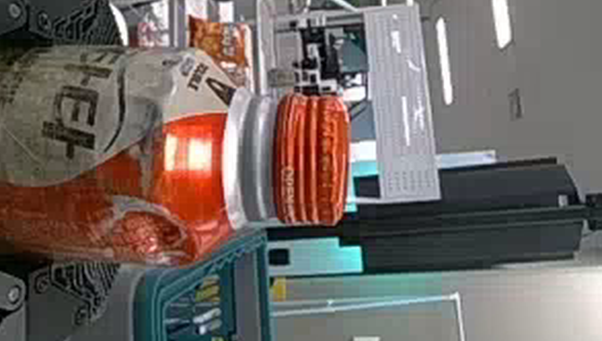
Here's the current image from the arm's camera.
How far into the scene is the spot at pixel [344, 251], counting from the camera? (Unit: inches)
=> 88.6 in
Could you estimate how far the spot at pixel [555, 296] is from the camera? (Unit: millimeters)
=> 2095 mm
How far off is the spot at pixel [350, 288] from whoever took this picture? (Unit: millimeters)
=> 2214 mm
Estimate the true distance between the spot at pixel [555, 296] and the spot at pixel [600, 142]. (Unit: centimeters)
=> 123.9 cm
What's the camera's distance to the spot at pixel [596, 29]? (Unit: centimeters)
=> 278.1 cm
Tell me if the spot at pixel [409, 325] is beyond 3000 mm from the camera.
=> No
